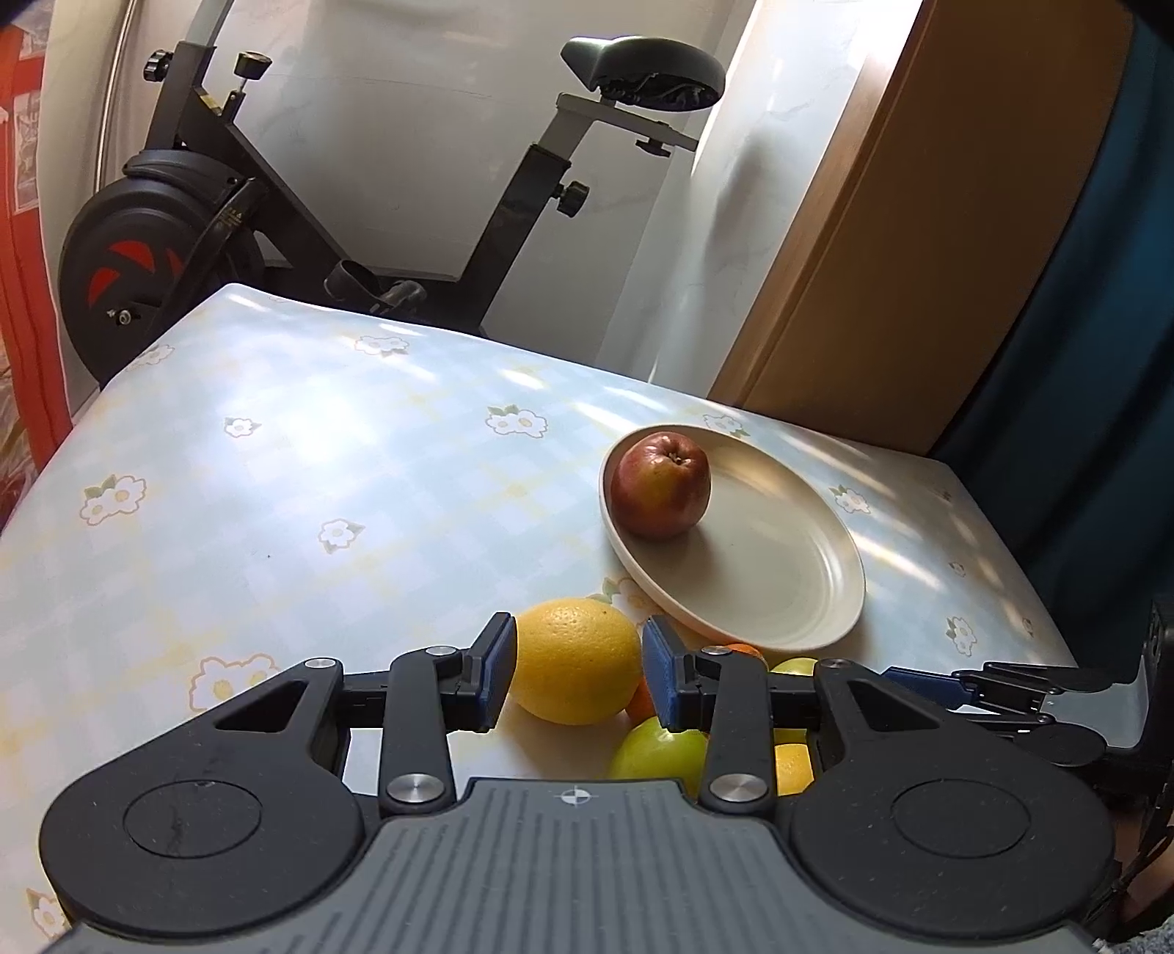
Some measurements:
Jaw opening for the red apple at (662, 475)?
It's about 5.9 centimetres across.

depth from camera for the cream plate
Close to 34.9 centimetres.

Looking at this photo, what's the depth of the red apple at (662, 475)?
The camera is 30.5 centimetres from the red apple at (662, 475).

